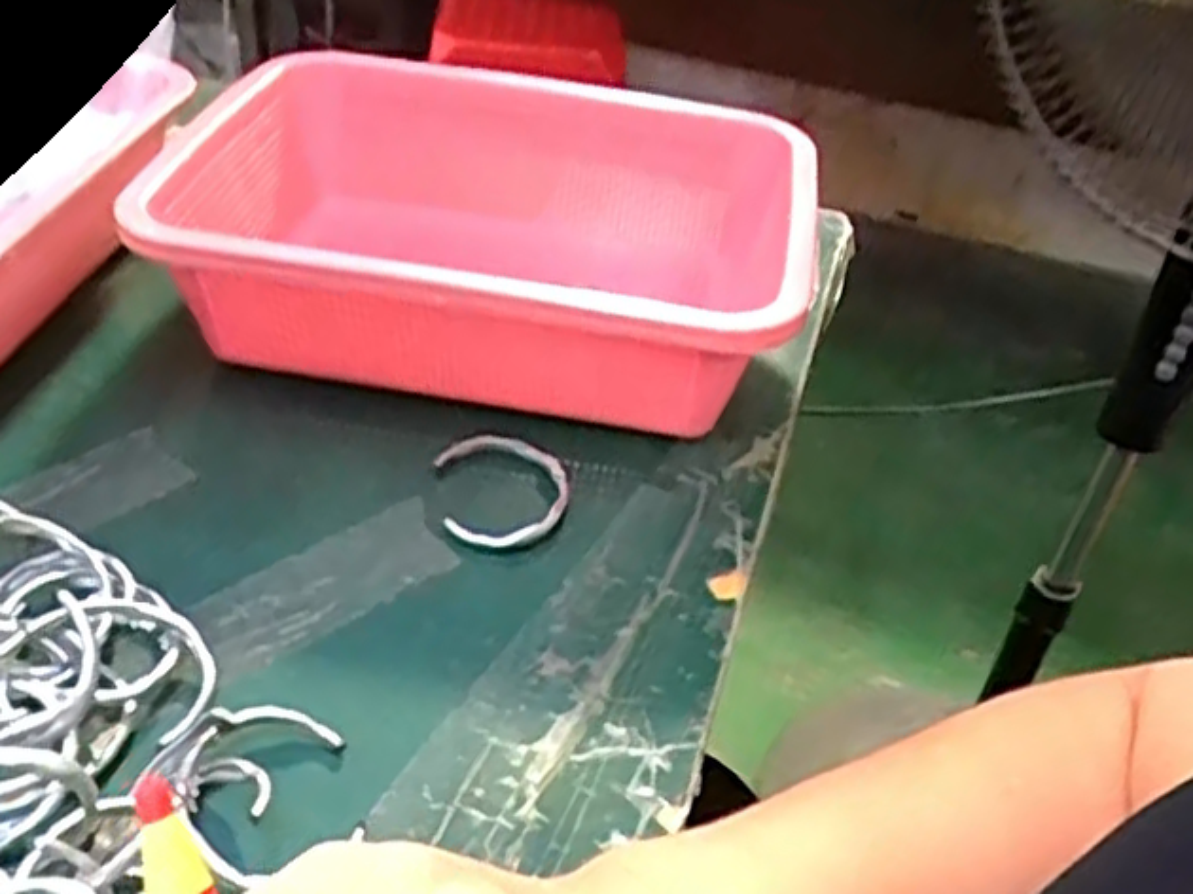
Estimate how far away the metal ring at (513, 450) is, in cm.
49.7
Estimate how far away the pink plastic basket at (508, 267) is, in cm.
57.3
